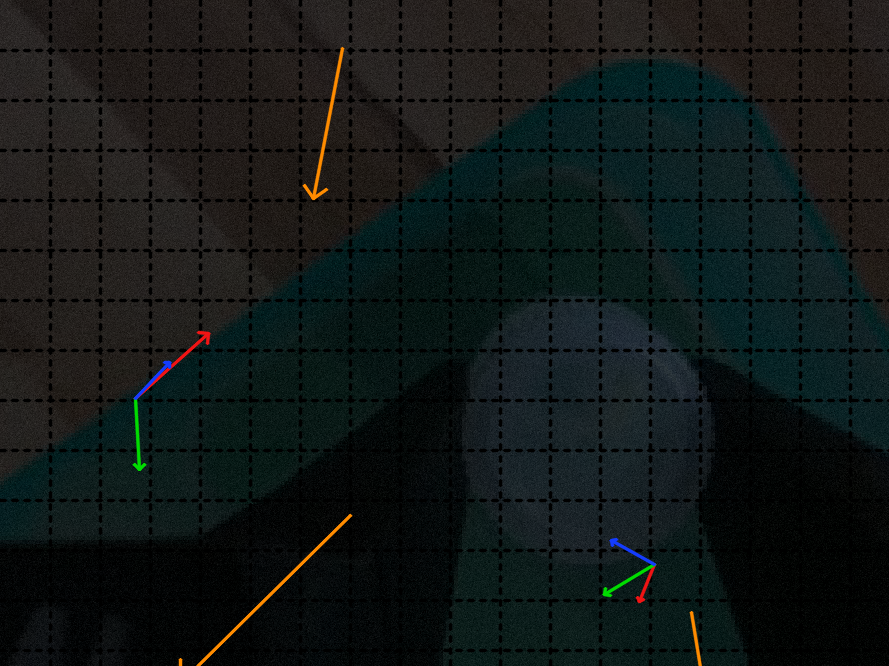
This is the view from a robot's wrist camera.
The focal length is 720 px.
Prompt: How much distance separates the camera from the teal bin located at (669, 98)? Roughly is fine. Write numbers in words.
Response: sixteen centimetres

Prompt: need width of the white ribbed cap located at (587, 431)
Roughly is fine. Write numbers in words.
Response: three centimetres

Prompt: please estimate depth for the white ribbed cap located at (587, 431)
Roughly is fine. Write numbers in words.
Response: nine centimetres

